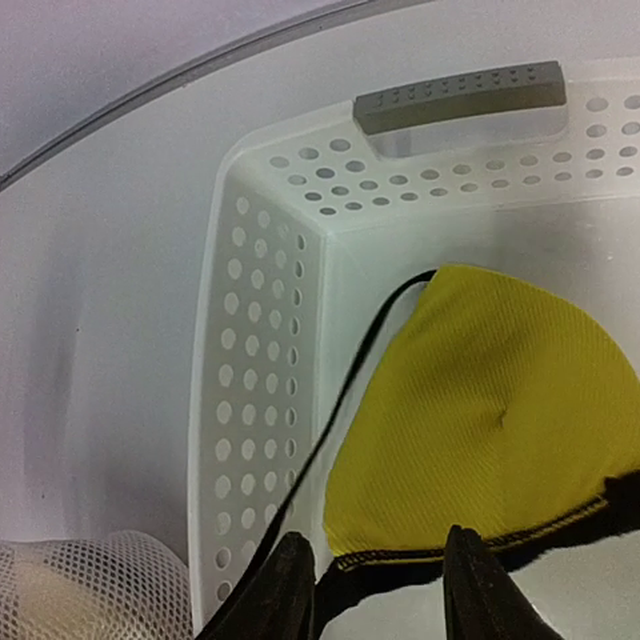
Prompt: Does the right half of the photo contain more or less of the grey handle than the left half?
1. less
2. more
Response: 2

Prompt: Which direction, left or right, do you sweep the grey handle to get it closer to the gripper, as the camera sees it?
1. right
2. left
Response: 2

